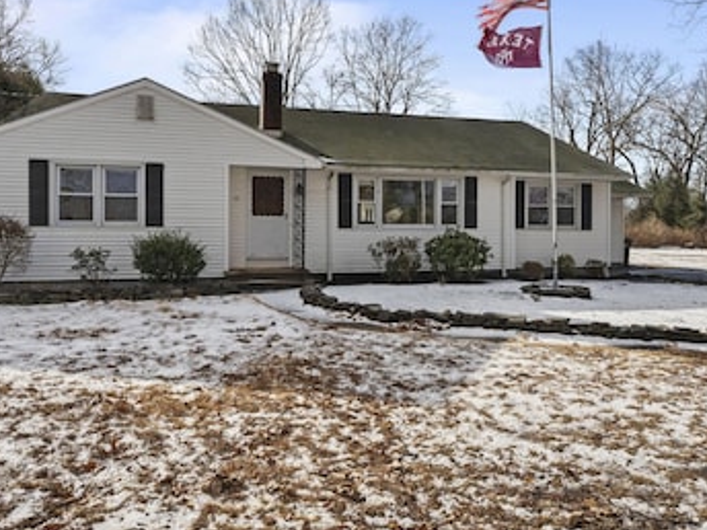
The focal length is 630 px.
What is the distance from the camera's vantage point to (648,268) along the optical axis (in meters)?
19.3

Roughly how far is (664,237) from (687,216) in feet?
10.6

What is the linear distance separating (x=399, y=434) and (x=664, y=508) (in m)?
1.89

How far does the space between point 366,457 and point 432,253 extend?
10.2m

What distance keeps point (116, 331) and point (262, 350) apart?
2316 millimetres

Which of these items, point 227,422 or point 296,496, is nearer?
point 296,496

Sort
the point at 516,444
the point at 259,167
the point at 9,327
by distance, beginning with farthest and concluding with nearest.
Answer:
the point at 259,167, the point at 9,327, the point at 516,444

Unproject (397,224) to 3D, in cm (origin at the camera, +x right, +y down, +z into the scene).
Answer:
(108, -98, 1500)

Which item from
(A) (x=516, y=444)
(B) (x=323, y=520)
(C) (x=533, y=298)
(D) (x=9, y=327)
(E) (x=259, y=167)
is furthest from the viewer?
(E) (x=259, y=167)

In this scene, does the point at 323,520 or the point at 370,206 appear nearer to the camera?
the point at 323,520

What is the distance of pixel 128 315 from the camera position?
9.90m

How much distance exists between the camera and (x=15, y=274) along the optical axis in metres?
12.5

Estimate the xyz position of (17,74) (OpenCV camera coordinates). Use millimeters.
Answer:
(-13384, -7653, 25515)

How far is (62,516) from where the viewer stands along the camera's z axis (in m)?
3.62

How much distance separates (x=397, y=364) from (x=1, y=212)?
9388 mm

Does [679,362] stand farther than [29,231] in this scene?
No

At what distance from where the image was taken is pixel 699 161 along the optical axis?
43363mm

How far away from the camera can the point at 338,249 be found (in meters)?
14.6

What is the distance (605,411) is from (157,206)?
1030 centimetres

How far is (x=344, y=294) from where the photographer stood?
12176 mm

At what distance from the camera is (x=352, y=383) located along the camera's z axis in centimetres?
624

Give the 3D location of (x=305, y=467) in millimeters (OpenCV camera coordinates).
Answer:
(-310, 1328, 4272)

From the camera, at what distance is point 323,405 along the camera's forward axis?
18.2 ft
